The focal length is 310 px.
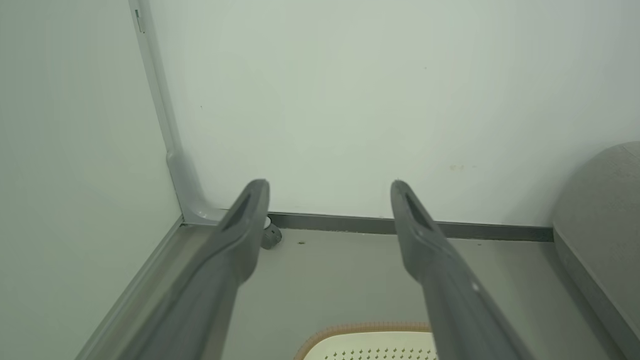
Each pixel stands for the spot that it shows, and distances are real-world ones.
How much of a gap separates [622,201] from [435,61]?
16.45 inches

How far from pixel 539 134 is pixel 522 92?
109mm

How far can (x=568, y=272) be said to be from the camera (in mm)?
647

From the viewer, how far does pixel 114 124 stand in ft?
1.675

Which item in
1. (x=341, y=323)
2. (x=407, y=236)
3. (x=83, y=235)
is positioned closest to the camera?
(x=407, y=236)

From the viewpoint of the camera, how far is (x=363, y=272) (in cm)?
70.9

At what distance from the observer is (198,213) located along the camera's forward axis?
739 mm

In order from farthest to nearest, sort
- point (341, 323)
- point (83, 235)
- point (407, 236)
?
point (341, 323) → point (83, 235) → point (407, 236)

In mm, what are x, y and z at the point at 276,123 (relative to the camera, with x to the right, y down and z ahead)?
(-91, -123, 662)

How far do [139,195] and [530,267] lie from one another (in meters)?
0.886

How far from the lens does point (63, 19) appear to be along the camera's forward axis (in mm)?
397

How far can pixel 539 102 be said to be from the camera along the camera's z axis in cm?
58.7

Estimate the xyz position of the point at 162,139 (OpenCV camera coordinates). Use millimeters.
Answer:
(-335, -86, 654)

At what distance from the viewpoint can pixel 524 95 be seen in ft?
1.908

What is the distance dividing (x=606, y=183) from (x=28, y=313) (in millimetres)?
954

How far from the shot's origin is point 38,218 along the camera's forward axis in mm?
390

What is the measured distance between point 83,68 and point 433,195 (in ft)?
2.349

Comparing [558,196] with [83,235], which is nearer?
[83,235]

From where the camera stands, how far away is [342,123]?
65.0 centimetres

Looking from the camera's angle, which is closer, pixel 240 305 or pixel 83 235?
pixel 83 235

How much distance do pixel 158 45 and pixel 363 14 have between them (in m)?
0.396

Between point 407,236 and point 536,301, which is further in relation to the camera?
point 536,301

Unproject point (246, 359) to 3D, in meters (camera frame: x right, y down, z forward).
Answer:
(-0.132, 0.324, 0.545)
